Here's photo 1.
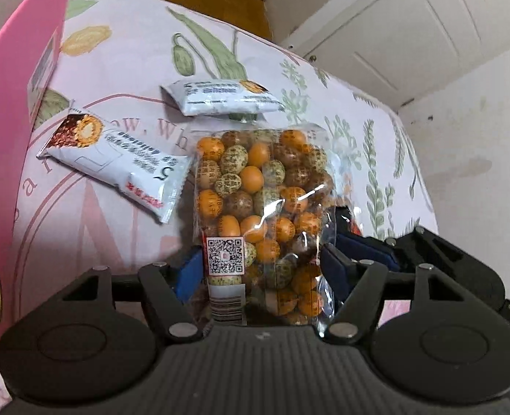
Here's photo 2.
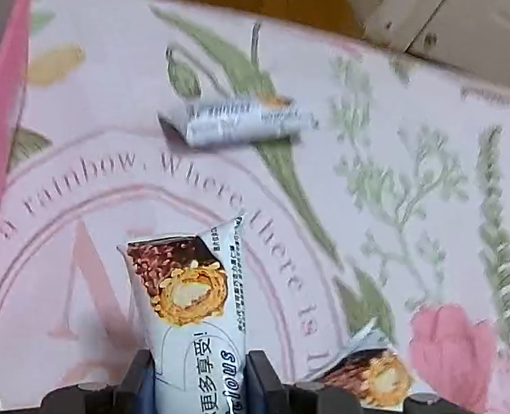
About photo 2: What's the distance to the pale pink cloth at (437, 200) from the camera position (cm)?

Around 40.6 cm.

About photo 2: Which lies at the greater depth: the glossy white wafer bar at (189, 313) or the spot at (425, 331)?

Looks like the spot at (425, 331).

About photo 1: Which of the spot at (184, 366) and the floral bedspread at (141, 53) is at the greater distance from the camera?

The floral bedspread at (141, 53) sits farther back.

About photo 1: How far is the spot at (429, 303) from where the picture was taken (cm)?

The depth is 6.4 cm.

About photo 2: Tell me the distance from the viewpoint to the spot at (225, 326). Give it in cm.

Roughly 13.8 cm from the viewpoint.

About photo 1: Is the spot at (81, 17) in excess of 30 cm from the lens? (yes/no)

No

